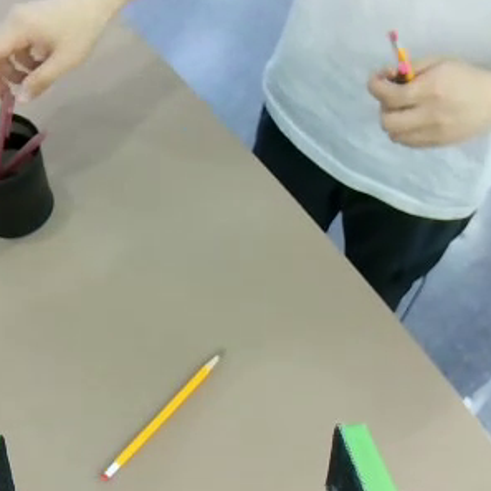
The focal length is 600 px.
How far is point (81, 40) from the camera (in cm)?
51.9
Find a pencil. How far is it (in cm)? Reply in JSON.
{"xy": [161, 417], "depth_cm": 51.5}
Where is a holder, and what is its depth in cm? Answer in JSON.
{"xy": [7, 182], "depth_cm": 51.9}
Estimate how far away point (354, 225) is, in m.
0.896
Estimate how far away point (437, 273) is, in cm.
168.1
